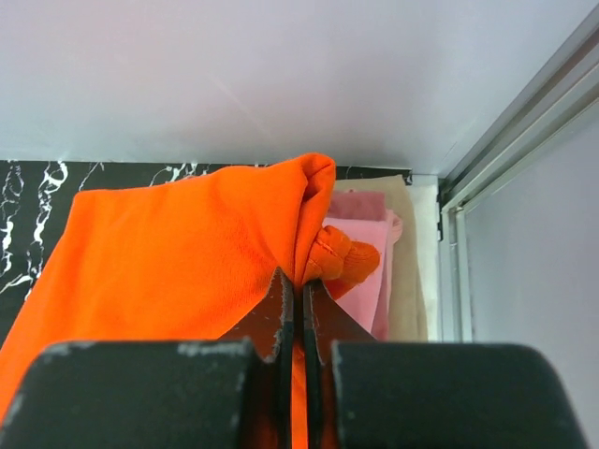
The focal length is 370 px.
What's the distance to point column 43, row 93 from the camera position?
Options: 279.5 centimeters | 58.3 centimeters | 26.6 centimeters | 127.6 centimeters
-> 26.6 centimeters
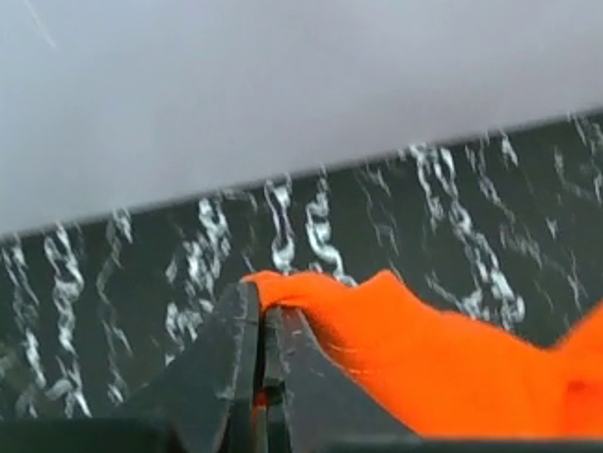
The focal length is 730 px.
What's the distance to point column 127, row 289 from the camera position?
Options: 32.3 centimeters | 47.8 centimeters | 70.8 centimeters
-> 70.8 centimeters
